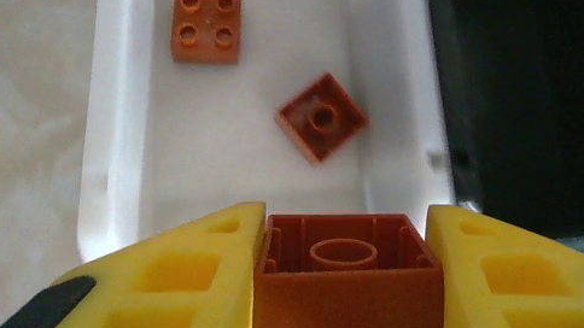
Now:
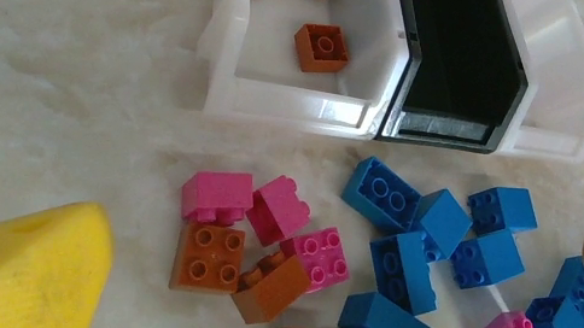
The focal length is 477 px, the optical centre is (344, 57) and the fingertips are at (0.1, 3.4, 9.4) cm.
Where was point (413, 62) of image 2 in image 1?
[465, 202]
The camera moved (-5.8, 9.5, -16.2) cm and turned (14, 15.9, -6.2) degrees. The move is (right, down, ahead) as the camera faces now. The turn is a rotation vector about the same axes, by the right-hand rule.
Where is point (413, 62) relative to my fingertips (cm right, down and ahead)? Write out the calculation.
In image 1: (465, 202)
Lens distortion: small
Corrected for the turn = (465, 202) rotated by (-14, -15.9, 6.2) degrees = (311, 343)
Parallax in y = 343 - 62 = 281 px
Pixels from centre = 343 - 57 = 286 px
Depth = (focal length * move down - pixels from centre * move ahead) / parallax = (477 * 9.5 - 286 * (-16.2)) / 281 = (4531.5 - (-4633.2)) / 281 = 9164.7 / 281 = 32.6 cm
Right of the camera = (x - centre x) * depth / focal length = (413 - 344) * 32.6 / 477 = 4.7 cm
Down from the camera = (y - centre y) * depth / focal length = (62 - 57) * 32.6 / 477 = 0.3 cm
From the fingertips = (right, down, depth) - fingertips = (4.7, 0.3, 32.6) - (0.1, 3.4, 9.4) = (4.6, -3.1, 23.2) cm
Is that point where the fingertips would close? no
